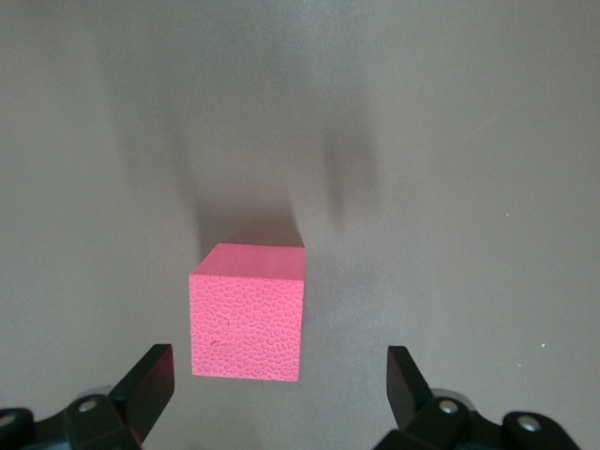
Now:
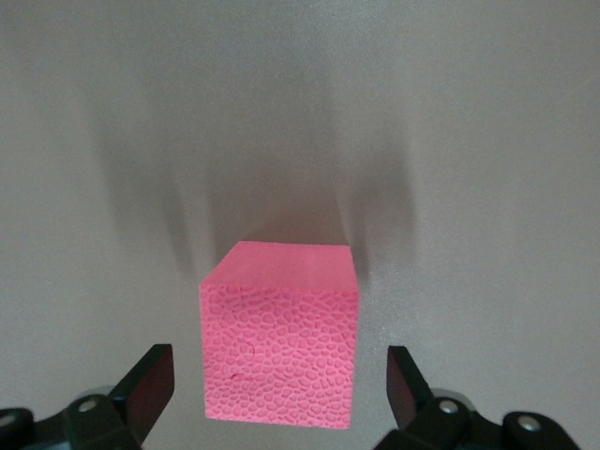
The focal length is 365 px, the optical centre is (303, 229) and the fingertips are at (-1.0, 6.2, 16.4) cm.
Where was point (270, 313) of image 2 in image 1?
[241, 296]
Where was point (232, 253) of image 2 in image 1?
[213, 252]
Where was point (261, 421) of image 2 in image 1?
[233, 376]
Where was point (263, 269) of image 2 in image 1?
[237, 264]
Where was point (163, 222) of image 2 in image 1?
[159, 226]
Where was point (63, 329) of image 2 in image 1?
[70, 318]
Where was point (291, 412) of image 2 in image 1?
[255, 369]
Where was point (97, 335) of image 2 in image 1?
[100, 321]
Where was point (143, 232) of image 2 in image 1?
[143, 234]
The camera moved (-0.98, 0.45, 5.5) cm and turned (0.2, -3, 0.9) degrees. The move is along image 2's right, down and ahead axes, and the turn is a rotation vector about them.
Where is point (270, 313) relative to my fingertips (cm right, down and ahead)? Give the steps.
Match in image 1: (241, 296)
Lens distortion: small
Without the rotation = (241, 296) rotated by (-0.2, 3, -0.9) degrees = (262, 298)
Shift in y = 298 − 313 = -15 px
Pixels from centre = 298 − 229 = 69 px
Depth = (focal length × move down − pixels from centre × move ahead) ÷ shift = (365 × 0.45 − 69 × 5.5) ÷ (-15) = (164.25 − 379.5) ÷ (-15) = -215.25 ÷ (-15) = 14.3 cm
Right of the camera = (x − centre x) × depth ÷ focal length = (270 − 303) × 14.3 ÷ 365 = -1.3 cm
Down from the camera = (y − centre y) × depth ÷ focal length = (313 − 229) × 14.3 ÷ 365 = 3.3 cm
Offset = (right, down, depth) − fingertips = (-1.3, 3.3, 14.3) − (-1.0, 6.2, 16.4) = (-0.3, -2.9, -2.1) cm
Between the fingers? no
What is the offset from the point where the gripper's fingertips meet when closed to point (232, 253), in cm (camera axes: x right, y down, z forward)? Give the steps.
Match in image 1: (213, 252)
Lens distortion: small
Without the rotation = (213, 252) rotated by (-0.2, 3, -0.9) degrees = (233, 254)
Shift in x = 233 − 232 = 1 px, too small to triangulate
Depth ≈ 17.2 cm
Right of the camera = (x − centre x) × depth ÷ focal length = (232 − 303) × 17.2 ÷ 365 = -3.3 cm
Down from the camera = (y − centre y) × depth ÷ focal length = (253 − 229) × 17.2 ÷ 365 = 1.1 cm
Offset = (right, down, depth) − fingertips = (-3.3, 1.1, 17.2) − (-1.0, 6.2, 16.4) = (-2.3, -5.1, 0.8) cm
Between the fingers? no
